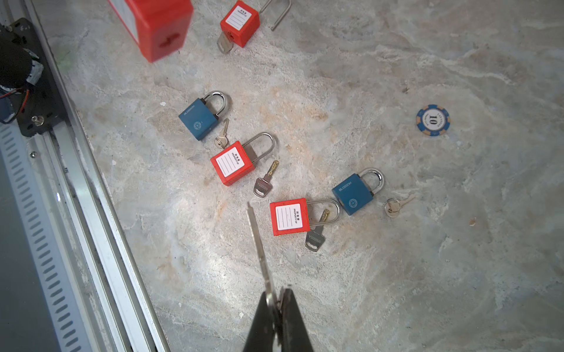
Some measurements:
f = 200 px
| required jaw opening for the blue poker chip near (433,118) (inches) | 1.6 |
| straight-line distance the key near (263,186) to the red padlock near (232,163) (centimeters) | 5.0 |
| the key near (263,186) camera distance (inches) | 10.6 |
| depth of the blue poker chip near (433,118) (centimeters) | 25.8 |
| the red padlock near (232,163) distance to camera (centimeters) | 25.9 |
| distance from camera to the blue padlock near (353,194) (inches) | 9.6 |
